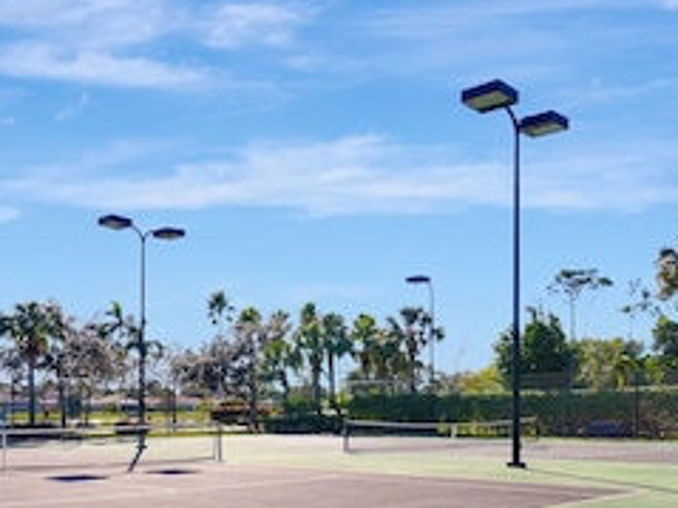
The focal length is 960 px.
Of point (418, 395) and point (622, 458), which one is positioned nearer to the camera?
point (622, 458)

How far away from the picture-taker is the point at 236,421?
188 feet

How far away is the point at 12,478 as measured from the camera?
18.5 meters

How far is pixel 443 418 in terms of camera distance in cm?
4901

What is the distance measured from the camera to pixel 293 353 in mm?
74210

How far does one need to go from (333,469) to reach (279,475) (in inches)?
80.9

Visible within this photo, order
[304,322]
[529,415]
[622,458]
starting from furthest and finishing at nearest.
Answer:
[304,322]
[529,415]
[622,458]

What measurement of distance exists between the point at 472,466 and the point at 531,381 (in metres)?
25.7

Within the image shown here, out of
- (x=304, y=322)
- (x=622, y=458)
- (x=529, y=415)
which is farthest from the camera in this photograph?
(x=304, y=322)

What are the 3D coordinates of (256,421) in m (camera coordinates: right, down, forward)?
(-4.72, 9.56, 53.60)

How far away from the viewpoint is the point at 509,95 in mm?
20519

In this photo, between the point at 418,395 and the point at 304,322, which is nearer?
the point at 418,395

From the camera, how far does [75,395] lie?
72.3 metres

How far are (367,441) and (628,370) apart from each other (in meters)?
32.8

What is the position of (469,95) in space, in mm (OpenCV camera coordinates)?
(2575, -3131, 20534)

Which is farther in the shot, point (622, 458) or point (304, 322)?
point (304, 322)

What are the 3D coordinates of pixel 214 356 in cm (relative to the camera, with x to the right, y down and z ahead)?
(-989, 811, 7447)

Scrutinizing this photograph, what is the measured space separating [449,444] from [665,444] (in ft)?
25.2

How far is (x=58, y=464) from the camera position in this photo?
23.0 meters

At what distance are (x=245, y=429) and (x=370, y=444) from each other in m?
18.8

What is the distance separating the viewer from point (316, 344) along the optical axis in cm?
7317

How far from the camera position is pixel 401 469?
21.0 m

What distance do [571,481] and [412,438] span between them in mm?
21459
